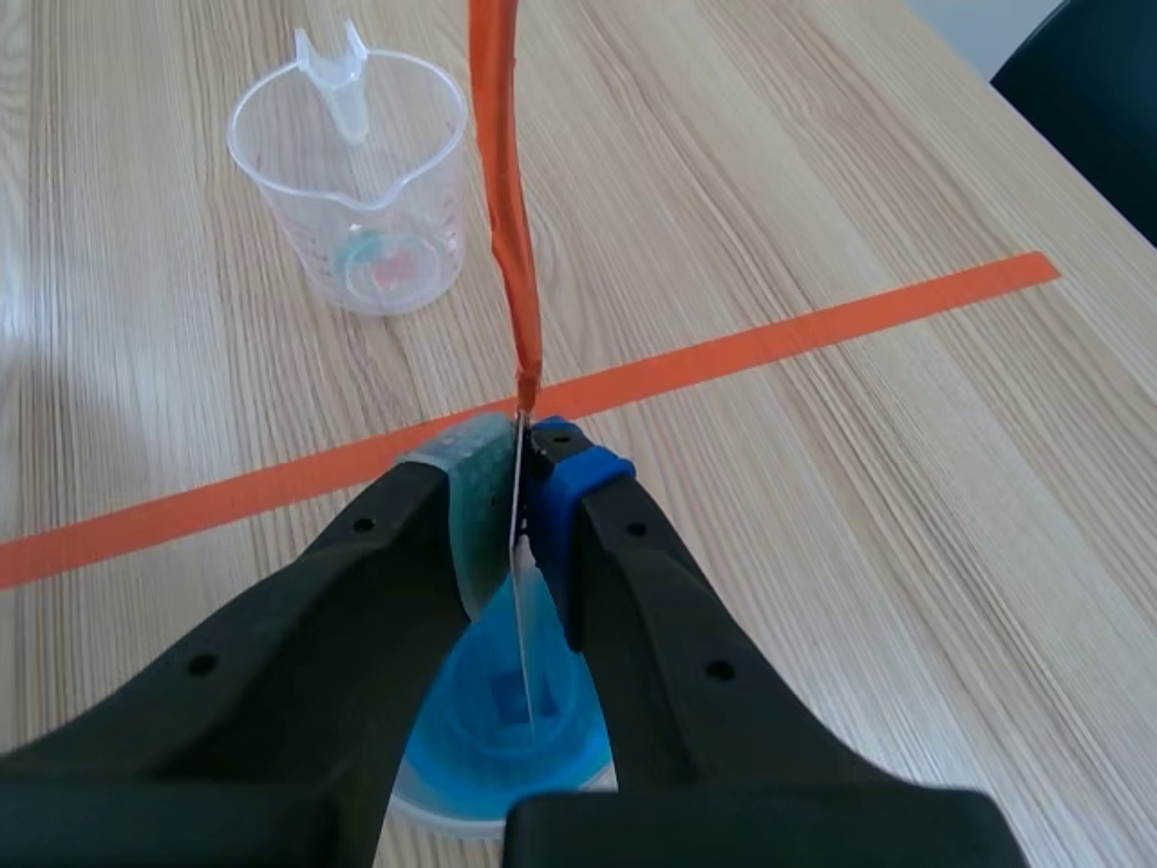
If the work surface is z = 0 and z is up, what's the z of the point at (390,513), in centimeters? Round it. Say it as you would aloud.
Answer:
Nineteen centimetres.
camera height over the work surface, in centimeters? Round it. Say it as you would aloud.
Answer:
Twenty-seven centimetres.
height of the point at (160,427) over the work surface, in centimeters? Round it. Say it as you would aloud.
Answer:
Zero centimetres.
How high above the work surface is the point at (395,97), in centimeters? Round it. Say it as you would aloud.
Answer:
Seven centimetres.
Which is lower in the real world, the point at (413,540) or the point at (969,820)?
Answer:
The point at (413,540).
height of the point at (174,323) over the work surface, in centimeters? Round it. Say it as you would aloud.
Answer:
Zero centimetres.
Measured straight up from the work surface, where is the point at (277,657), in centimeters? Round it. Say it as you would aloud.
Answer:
Twenty-one centimetres.
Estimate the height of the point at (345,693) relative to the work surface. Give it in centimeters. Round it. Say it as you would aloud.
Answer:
Nineteen centimetres.
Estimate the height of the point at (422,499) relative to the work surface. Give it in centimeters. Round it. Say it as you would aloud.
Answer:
Nineteen centimetres.
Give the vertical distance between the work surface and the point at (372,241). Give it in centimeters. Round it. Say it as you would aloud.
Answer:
Six centimetres.
